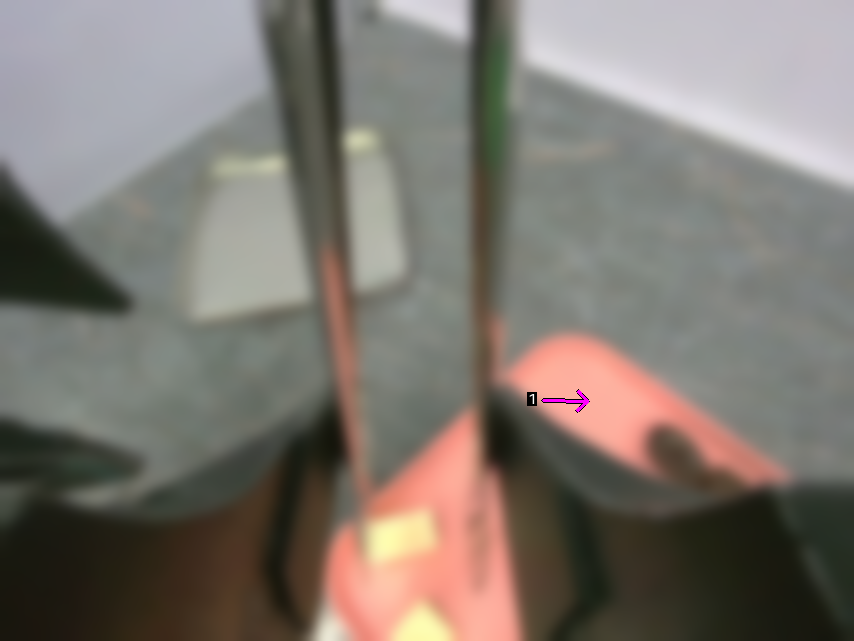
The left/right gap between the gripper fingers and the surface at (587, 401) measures 0.10 m right.
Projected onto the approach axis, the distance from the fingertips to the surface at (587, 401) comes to 0.09 m.
